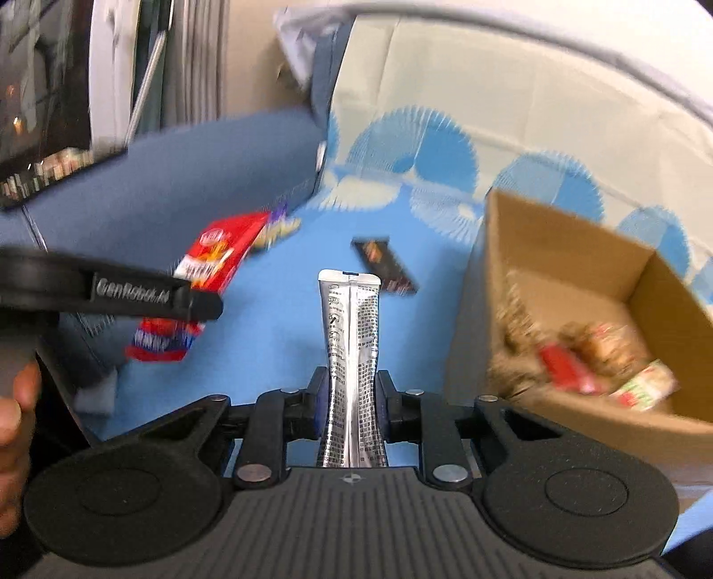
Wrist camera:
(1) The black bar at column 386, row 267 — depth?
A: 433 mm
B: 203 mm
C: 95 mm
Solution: A
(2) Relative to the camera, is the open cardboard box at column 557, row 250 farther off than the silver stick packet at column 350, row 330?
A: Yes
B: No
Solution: A
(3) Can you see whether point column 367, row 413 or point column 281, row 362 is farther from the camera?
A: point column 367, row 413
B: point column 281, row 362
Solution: B
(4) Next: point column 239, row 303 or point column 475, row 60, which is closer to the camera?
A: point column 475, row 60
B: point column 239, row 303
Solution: B
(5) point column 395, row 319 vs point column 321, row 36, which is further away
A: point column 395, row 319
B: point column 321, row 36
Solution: B
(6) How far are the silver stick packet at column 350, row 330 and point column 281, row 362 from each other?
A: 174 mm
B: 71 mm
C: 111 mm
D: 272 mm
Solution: A
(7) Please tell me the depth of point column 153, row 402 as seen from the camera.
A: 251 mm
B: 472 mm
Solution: A
